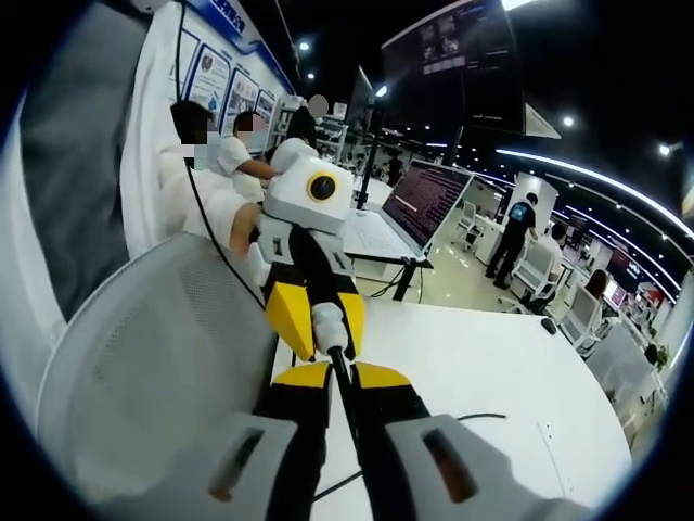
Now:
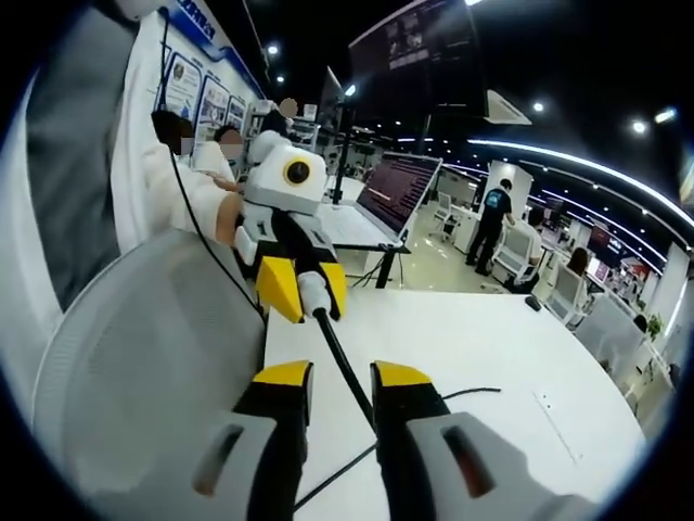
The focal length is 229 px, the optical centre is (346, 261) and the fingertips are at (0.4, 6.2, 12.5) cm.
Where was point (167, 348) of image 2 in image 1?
[175, 356]
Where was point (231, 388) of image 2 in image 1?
[239, 396]
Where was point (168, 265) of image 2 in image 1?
[180, 270]
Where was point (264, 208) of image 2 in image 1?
[282, 224]
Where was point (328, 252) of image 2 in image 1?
[347, 279]
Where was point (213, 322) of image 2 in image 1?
[224, 331]
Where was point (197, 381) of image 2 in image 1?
[205, 389]
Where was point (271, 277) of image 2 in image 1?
[282, 305]
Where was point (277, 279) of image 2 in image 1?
[288, 309]
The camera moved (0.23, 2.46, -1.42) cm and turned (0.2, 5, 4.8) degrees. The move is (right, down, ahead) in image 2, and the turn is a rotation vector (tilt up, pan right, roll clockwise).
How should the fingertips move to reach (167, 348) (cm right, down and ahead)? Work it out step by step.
Match in image 1: (175, 356)
Lens distortion: too large to triangulate
Depth ≈ 17.8 cm
Right of the camera ≈ -19.5 cm
Down from the camera ≈ 9.5 cm
Offset = (right, down, depth) - fingertips = (-19.5, 9.5, 17.8) - (0.4, 6.2, 12.5) = (-19.9, 3.3, 5.3) cm
Between the fingers? no
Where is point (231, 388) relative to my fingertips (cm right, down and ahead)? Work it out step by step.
Match in image 1: (239, 396)
Lens distortion: too large to triangulate
Depth ≈ 25.9 cm
Right of the camera ≈ -16.4 cm
Down from the camera ≈ 18.0 cm
Offset = (right, down, depth) - fingertips = (-16.4, 18.0, 25.9) - (0.4, 6.2, 12.5) = (-16.8, 11.8, 13.4) cm
Between the fingers? no
